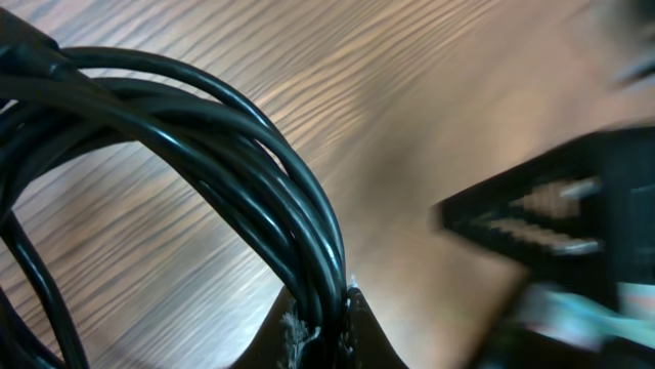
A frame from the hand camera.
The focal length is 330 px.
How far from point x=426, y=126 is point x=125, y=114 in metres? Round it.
0.33 m
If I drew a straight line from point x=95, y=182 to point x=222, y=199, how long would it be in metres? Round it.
0.19 m
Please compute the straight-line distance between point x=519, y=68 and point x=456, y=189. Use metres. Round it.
0.20 m
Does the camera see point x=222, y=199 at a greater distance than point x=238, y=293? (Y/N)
N
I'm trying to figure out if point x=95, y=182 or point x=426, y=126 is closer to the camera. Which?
point x=95, y=182
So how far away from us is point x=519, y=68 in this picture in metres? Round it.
0.44 m
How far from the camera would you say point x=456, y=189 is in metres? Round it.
0.38 m
